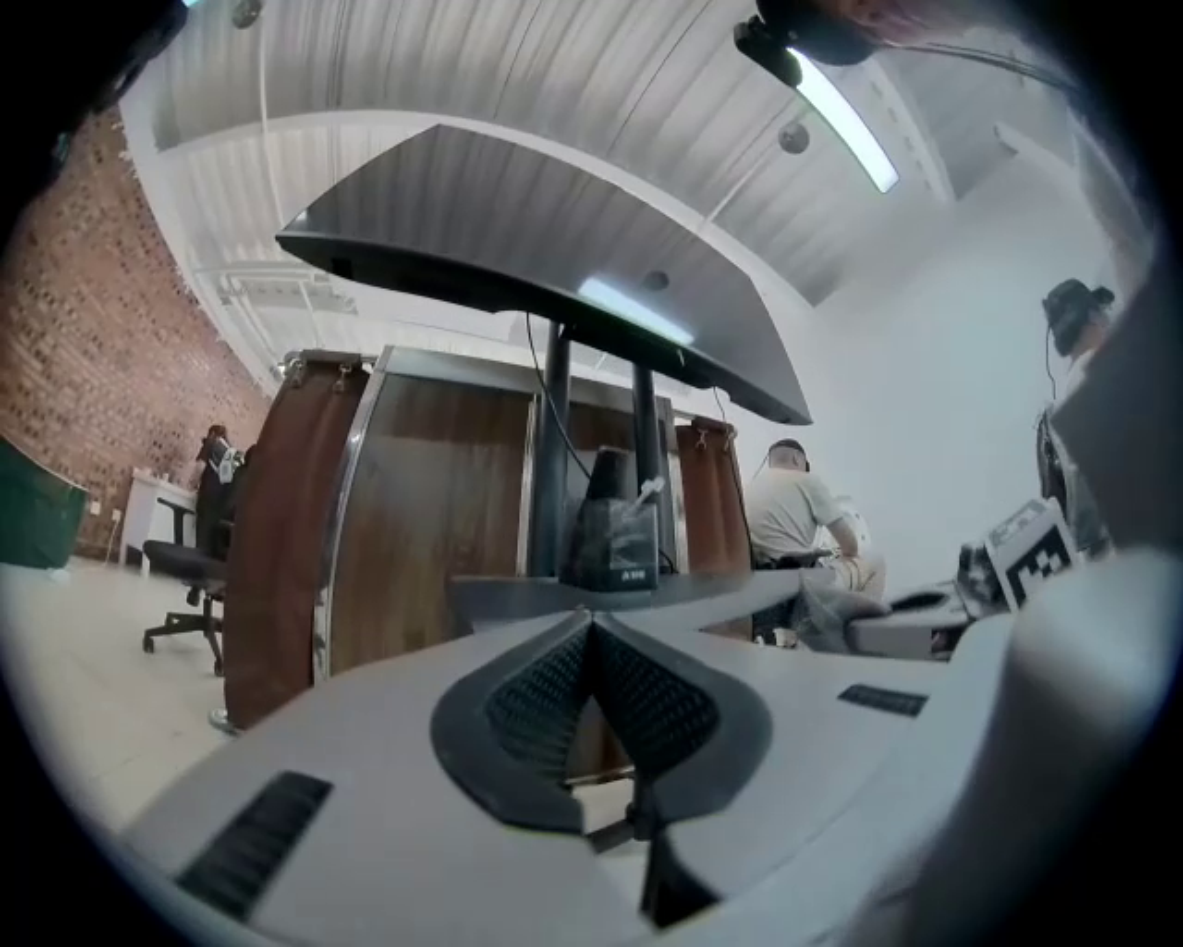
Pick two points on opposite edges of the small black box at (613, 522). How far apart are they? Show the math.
Actual size ≈ 8.1 cm
Opposite edges: (580, 512), (657, 537)
Size in pixels = √((657 - 580)² + (537 - 512)²) = 81 px
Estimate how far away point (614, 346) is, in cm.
49.2
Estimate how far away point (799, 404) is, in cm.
72.4
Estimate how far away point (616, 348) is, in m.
0.495
